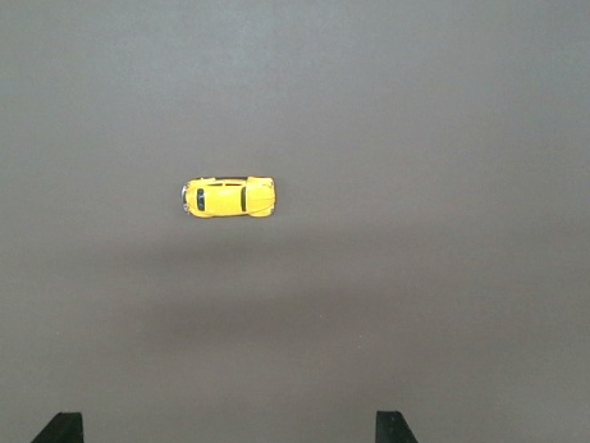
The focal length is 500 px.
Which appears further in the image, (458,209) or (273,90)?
(458,209)

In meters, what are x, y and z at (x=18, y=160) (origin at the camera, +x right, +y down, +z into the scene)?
(-0.328, -0.072, 0.566)

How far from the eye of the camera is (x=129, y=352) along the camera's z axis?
2.072 feet

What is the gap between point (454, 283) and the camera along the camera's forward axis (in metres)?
0.654

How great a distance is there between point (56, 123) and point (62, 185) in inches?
2.84

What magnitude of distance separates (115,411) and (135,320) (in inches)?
5.37

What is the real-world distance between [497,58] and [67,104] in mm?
504

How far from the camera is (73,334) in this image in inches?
24.36

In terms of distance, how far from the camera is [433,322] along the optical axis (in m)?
0.663

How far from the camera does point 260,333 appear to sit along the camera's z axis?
64.3 centimetres

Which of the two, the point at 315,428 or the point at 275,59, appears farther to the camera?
the point at 315,428

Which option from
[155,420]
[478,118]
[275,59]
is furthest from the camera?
[155,420]

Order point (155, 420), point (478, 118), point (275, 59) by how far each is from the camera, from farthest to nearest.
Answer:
1. point (155, 420)
2. point (478, 118)
3. point (275, 59)

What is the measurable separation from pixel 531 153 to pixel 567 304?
212 mm

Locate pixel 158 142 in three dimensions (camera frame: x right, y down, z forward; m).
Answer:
(-0.162, -0.093, 0.579)

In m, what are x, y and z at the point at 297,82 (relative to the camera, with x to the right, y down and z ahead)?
(0.002, -0.161, 0.581)

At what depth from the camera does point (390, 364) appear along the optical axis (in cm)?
67.0

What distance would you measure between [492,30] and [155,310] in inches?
20.74

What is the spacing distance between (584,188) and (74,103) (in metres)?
0.629

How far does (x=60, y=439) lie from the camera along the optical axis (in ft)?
0.423

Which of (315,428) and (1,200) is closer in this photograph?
(1,200)

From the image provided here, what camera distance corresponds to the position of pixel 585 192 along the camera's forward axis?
644mm

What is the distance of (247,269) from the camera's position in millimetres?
623
